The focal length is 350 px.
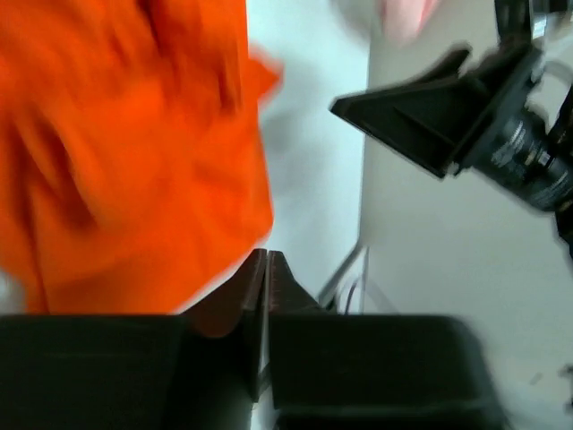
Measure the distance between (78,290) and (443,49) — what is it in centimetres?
66.2

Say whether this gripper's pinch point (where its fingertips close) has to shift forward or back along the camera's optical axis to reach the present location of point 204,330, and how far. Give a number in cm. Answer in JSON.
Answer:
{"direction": "back", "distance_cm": 8.1}

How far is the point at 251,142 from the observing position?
0.27m

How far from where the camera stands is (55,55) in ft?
0.51

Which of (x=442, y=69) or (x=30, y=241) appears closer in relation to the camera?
(x=30, y=241)

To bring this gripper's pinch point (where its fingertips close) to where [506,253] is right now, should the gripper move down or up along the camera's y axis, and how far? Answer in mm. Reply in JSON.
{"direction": "down", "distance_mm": 48}

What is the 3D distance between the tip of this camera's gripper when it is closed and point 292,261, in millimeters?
304

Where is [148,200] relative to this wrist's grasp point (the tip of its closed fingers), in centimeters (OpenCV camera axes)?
(-7.0, -2.7, 5.2)

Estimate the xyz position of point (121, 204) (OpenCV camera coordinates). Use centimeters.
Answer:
(-8.3, -0.7, 18.3)

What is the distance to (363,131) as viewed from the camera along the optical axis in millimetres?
261

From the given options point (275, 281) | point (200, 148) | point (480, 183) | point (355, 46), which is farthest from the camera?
point (480, 183)

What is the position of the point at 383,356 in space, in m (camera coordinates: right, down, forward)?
(0.009, 0.013, 0.032)

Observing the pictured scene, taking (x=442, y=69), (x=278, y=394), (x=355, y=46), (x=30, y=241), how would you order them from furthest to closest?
1. (x=355, y=46)
2. (x=442, y=69)
3. (x=30, y=241)
4. (x=278, y=394)

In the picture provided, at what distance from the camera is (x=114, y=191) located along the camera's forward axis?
0.18m

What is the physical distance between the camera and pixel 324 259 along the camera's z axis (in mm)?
571

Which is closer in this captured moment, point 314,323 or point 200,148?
point 314,323

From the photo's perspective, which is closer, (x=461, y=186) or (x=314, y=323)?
(x=314, y=323)

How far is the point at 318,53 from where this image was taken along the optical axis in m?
0.43

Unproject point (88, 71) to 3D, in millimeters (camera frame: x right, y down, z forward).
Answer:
(-93, -71, 169)

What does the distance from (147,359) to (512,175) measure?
32.7 cm

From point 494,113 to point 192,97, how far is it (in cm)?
20.7

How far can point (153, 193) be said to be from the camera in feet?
0.67

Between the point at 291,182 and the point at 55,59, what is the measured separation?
11.10 inches

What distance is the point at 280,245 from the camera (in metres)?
0.41

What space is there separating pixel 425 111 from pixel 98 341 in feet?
0.87

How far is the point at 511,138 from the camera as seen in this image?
10.48 inches

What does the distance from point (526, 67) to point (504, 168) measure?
7.9cm
